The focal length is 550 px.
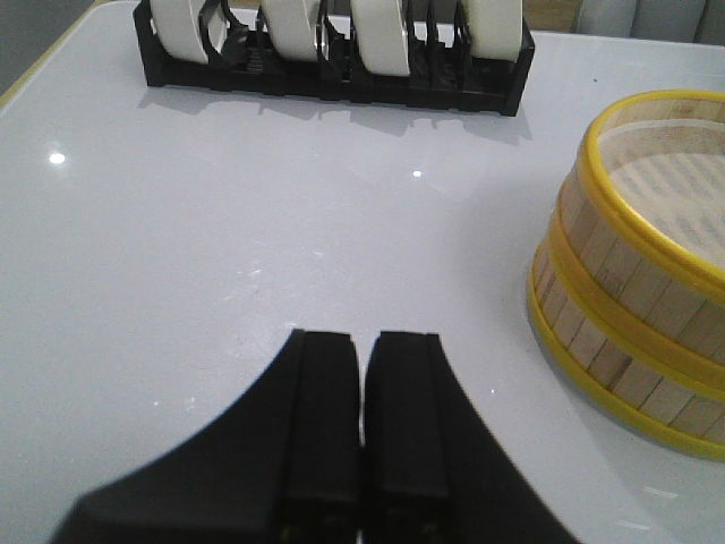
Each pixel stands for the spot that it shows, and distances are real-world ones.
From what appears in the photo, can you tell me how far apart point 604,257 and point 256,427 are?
0.28 m

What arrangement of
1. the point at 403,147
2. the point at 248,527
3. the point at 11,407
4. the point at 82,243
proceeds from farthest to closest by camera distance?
the point at 403,147, the point at 82,243, the point at 11,407, the point at 248,527

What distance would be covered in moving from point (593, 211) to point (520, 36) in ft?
1.01

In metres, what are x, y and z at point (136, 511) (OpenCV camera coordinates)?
(-0.025, 0.029, 0.062)

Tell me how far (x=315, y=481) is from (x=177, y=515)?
0.02 metres

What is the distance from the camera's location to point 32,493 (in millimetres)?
296

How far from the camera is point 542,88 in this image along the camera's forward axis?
657 mm

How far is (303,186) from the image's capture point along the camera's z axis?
497mm

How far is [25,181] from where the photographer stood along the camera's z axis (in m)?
0.47

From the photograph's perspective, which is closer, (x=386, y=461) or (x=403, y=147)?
(x=386, y=461)

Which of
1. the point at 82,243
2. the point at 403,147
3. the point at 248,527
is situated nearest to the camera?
the point at 248,527

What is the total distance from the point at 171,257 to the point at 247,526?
0.39 metres

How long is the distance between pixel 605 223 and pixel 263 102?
0.40m

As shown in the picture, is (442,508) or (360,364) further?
(360,364)

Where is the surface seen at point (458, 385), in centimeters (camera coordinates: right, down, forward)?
(1.7, 2.5, 10.0)

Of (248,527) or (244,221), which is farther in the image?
(244,221)

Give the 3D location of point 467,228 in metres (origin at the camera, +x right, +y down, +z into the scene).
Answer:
(0.088, -0.016, 0.473)

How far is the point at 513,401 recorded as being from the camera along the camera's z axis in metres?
0.36

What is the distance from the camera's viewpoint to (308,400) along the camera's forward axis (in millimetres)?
90

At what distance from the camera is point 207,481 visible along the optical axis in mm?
69

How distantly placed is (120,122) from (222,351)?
0.30 m

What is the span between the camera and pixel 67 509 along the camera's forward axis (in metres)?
0.29

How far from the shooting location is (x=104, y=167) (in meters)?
0.49
